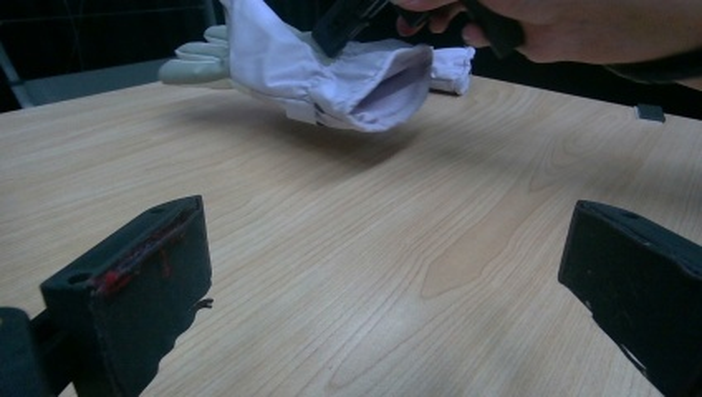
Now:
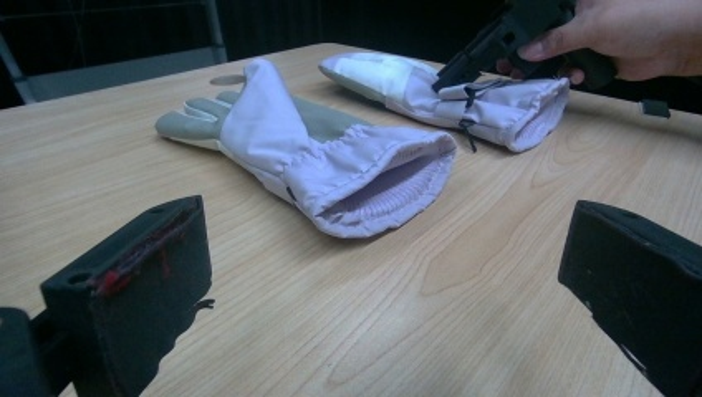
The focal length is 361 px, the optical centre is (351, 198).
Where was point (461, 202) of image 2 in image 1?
[459, 206]
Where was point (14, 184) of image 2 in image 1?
[13, 188]
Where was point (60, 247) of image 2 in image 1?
[60, 251]
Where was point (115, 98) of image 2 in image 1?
[114, 102]
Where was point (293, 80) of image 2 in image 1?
hidden
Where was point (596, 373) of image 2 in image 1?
[595, 374]
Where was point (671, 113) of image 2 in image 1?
[666, 118]
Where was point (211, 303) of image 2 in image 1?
[209, 303]
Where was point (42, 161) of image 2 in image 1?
[41, 165]
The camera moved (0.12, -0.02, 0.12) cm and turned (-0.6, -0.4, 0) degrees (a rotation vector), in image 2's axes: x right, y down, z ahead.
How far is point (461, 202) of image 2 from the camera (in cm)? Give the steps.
Same point in image 1: (459, 206)
Lens distortion: small
Corrected for the turn = (459, 206) rotated by (0.6, 0.4, 0) degrees = (462, 202)
Disparity in x = 462 - 461 = 1 px, too small to triangulate
Depth ≈ 23.0 cm
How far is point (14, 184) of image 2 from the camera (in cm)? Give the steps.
Same point in image 1: (13, 188)
Lens distortion: small
Corrected for the turn = (13, 188) rotated by (0.6, 0.4, 0) degrees = (18, 184)
Disparity in x = 18 - 14 = 4 px, too small to triangulate
Depth ≈ 25.5 cm
